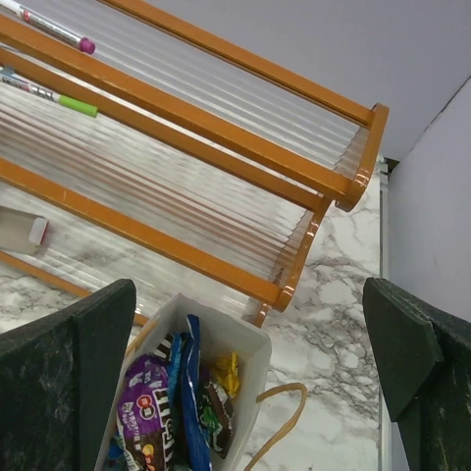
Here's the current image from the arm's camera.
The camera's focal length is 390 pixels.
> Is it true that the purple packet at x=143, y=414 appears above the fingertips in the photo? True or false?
False
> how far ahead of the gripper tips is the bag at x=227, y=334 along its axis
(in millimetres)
75 mm
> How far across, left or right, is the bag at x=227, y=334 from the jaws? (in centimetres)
Left by 2.8 cm
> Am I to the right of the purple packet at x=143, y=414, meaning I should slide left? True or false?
True
